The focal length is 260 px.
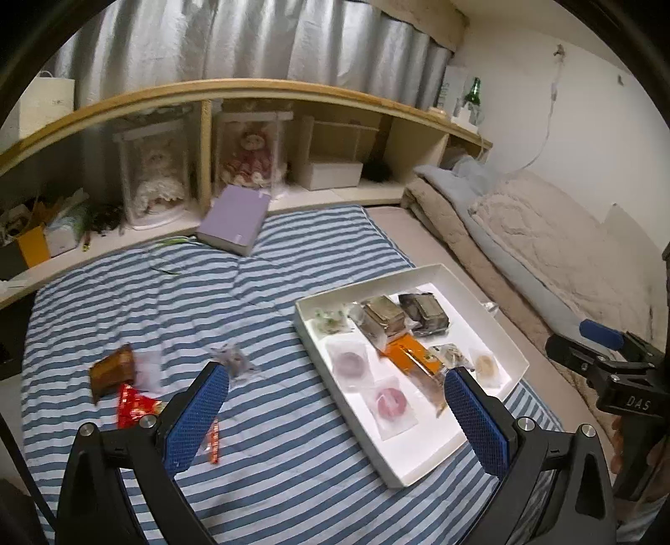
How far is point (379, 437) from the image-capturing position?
0.901 ft

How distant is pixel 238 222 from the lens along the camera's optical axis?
1.406 feet

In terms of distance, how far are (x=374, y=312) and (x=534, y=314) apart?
42.1cm

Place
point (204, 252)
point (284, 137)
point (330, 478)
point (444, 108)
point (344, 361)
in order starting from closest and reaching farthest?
point (330, 478), point (344, 361), point (204, 252), point (284, 137), point (444, 108)

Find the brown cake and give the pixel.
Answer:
(112,370)

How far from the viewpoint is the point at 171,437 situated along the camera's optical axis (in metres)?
0.059

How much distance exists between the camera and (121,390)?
0.205m

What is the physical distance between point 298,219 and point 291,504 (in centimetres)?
48.7

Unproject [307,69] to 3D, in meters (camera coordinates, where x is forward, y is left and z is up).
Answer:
(0.566, 0.084, 0.668)

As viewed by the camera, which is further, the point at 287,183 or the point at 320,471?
the point at 287,183

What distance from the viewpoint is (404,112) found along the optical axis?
1.703ft

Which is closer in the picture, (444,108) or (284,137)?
(284,137)

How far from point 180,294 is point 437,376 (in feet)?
1.254

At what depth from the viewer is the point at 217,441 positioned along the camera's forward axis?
224mm

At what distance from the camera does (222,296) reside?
14.14 inches

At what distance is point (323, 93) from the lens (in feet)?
1.306

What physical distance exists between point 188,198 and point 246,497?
547 millimetres

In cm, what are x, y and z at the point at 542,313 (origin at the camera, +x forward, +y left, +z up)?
(45.3, -47.5, -5.0)

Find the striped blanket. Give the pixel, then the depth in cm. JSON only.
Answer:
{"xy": [272, 419], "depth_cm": 26.5}
